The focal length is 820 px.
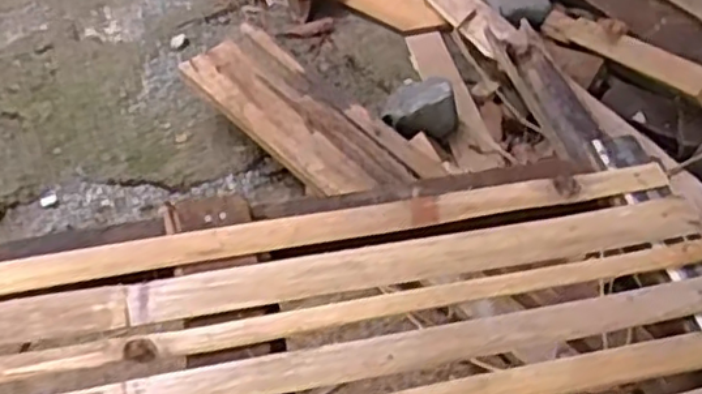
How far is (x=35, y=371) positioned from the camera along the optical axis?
1.782 feet

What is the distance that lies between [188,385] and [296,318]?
83mm

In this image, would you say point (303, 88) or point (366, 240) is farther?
point (303, 88)

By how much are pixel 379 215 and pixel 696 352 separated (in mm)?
244

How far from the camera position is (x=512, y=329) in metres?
0.549

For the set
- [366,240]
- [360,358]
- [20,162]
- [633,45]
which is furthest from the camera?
[20,162]

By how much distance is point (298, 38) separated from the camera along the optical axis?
1.345m

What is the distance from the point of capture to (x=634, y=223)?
24.00 inches

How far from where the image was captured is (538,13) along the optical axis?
4.117ft

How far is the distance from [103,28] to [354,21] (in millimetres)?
421

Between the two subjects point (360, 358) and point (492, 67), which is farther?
point (492, 67)

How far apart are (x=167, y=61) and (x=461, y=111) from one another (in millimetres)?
480

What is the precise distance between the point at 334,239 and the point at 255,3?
87.2 cm

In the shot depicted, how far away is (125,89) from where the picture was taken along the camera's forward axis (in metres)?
1.293

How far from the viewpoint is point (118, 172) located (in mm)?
1189

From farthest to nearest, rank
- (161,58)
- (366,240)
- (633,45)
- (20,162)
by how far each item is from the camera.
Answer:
(161,58)
(20,162)
(633,45)
(366,240)

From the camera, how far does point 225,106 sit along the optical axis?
1.146m

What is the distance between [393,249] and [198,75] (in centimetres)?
65.6

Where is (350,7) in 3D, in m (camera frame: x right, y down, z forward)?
(-0.001, -0.315, 1.365)

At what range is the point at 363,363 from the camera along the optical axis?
0.543m

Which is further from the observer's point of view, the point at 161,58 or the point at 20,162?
the point at 161,58

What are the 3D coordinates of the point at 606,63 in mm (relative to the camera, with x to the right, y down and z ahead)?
(357, -187, 1132)

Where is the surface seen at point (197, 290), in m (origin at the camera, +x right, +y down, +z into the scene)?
(-0.107, 0.066, 0.584)
